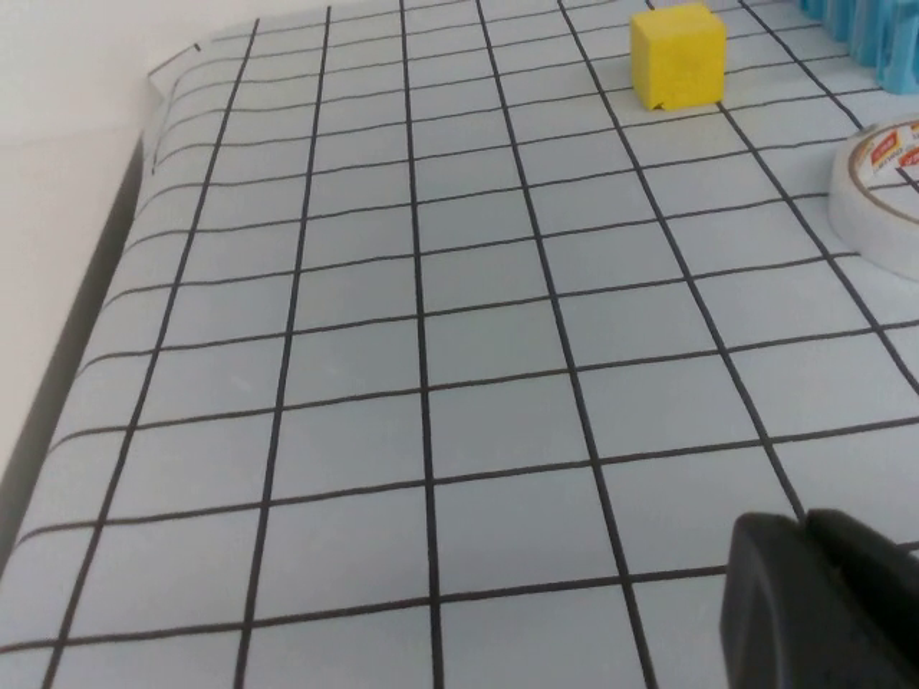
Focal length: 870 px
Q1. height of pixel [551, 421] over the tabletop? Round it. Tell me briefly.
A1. Its height is 0.00 m.

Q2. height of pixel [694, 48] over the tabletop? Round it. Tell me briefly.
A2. It's 0.03 m up.

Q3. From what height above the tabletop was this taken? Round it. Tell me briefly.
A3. It's 0.19 m up.

